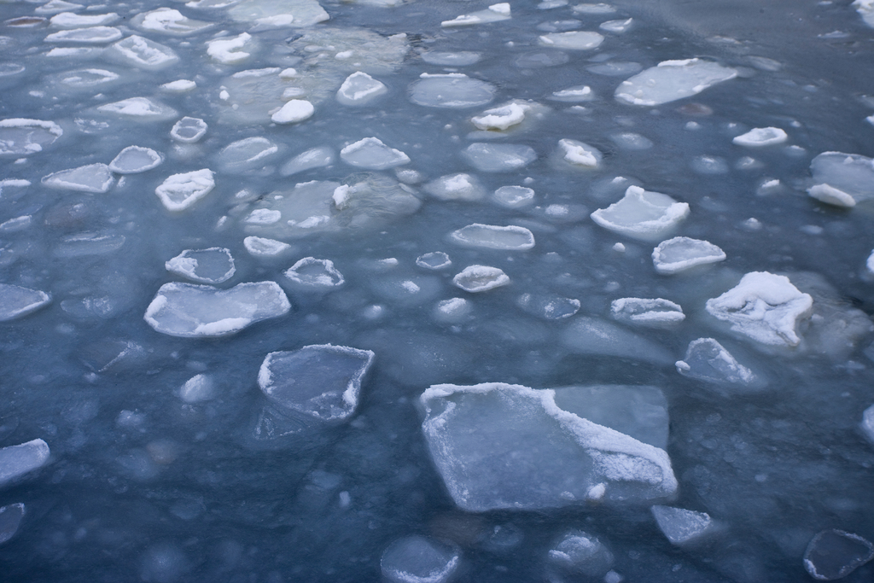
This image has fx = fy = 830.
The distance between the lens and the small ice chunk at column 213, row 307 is 2.535 metres.
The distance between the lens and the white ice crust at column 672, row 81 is 3.893 metres.
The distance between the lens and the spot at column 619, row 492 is 2.024 metres.
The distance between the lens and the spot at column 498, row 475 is 2.058 metres.
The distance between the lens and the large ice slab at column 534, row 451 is 2.094 metres.
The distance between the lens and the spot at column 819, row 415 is 2.176 metres.
